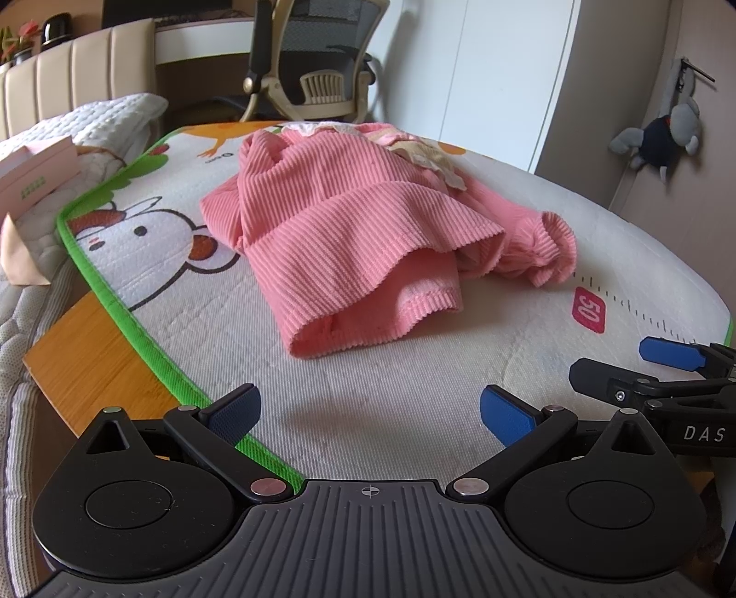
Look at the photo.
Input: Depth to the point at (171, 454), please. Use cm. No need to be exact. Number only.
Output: 8
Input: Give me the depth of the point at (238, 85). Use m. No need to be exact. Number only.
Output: 1.32
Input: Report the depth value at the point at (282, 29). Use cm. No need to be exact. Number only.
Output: 74
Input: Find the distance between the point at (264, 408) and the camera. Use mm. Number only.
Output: 163
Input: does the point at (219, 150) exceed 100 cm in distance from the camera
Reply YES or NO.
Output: NO.
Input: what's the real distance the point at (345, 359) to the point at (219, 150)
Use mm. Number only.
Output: 438
